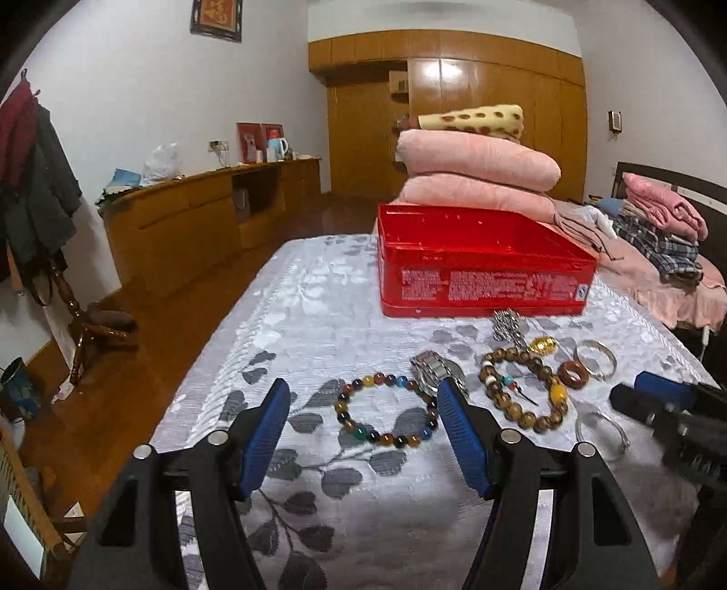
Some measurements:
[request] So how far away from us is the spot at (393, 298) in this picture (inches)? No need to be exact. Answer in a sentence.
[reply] The spot at (393, 298) sits 10 in from the camera.
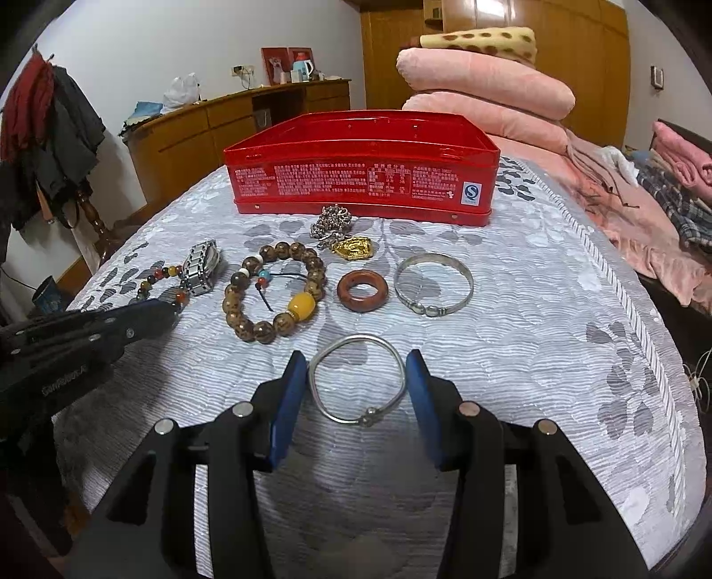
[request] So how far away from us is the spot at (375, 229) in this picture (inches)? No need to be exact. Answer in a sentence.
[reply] The spot at (375, 229) sits 8 in from the camera.
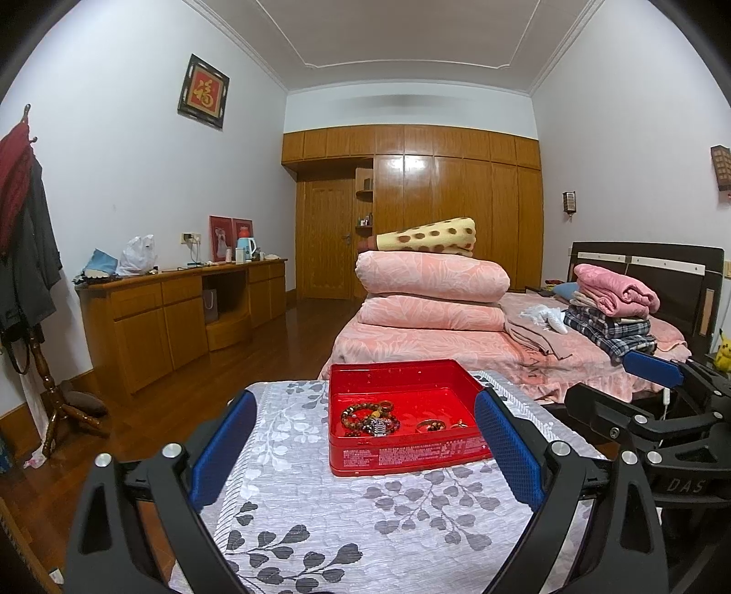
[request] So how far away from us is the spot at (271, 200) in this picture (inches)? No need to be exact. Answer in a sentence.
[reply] The spot at (271, 200) sits 132 in from the camera.
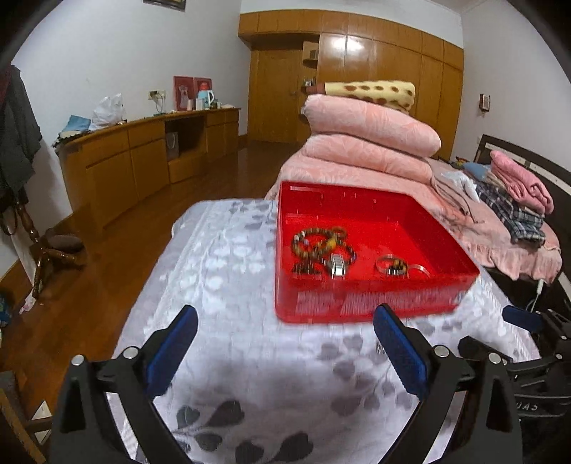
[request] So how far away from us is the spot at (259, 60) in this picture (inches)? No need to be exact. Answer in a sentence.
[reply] The spot at (259, 60) sits 112 in from the camera.
